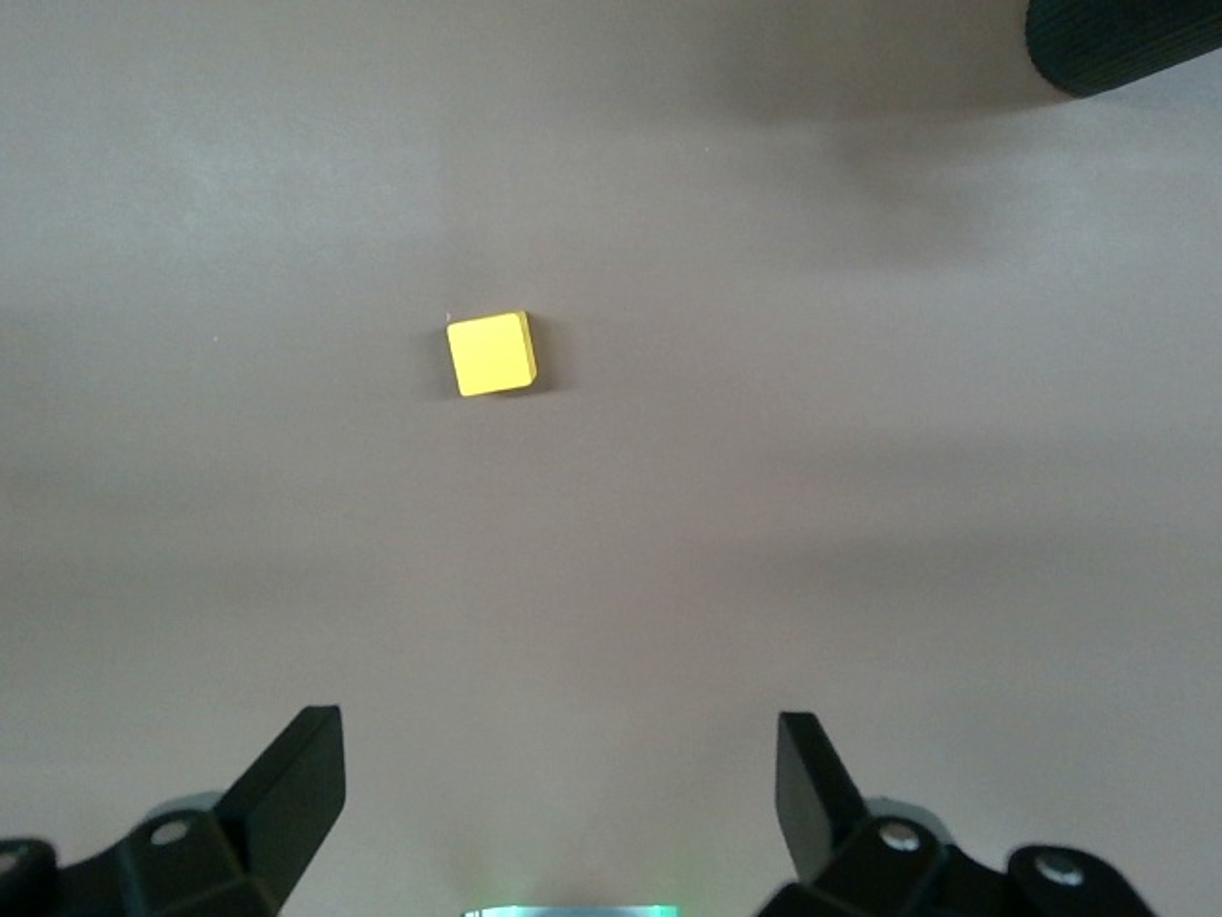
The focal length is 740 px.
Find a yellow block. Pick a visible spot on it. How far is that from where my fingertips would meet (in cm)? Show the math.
Where the fingertips would meet: pixel (567, 730), depth ≈ 16.4 cm
Yellow block: pixel (489, 348), depth ≈ 48.8 cm
Forward = object depth − fingertip depth = 48.8 − 16.4 = 32.4 cm
Right of the fingertips ≈ -7.2 cm
Down from the fingertips ≈ -13.4 cm
Distance = √(forward² + right² + down²) = √(32.4² + (-7.2)² + (-13.4)²) = 35.8 cm
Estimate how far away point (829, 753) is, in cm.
12.7
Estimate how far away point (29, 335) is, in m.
0.54
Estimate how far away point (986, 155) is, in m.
0.51
